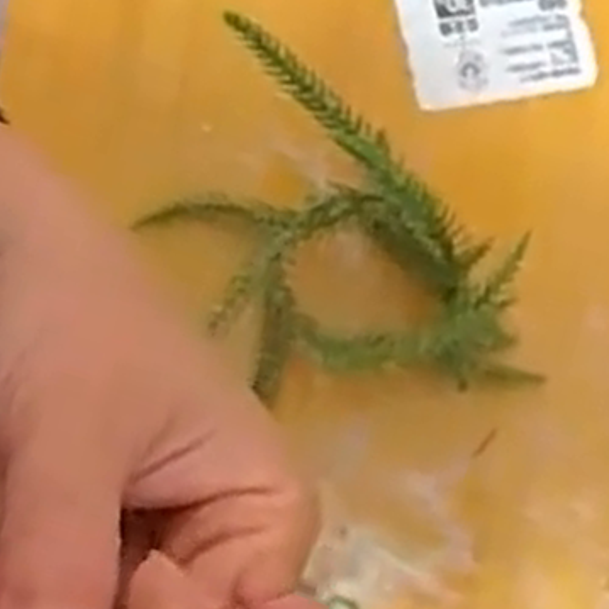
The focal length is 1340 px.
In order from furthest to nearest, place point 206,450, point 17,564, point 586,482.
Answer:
point 586,482, point 206,450, point 17,564

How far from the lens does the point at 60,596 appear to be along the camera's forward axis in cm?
19.4

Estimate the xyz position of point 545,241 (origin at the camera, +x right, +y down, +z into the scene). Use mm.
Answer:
(74, -19, 422)

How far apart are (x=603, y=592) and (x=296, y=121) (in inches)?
6.69

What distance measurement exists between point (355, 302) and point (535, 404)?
6.2 centimetres

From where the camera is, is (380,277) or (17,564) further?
(380,277)

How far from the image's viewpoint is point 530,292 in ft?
1.37

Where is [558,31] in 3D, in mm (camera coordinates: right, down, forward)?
(81, -87, 442)

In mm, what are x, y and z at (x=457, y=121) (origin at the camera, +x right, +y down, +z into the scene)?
(47, -57, 430)

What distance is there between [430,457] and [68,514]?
0.21 meters

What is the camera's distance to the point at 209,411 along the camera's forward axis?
237 millimetres

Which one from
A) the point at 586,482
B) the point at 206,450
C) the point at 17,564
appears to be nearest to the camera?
the point at 17,564

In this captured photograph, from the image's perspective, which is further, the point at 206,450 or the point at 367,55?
the point at 367,55

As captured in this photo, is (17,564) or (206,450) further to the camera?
(206,450)

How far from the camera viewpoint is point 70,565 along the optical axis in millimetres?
197

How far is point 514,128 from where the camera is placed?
0.43 m

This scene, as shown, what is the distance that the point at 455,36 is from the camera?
438 millimetres

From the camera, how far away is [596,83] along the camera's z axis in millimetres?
438

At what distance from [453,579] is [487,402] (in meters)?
0.05

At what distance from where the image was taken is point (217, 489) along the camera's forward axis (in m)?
0.23

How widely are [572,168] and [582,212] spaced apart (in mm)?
15

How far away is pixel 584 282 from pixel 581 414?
41 millimetres

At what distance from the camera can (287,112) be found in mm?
420
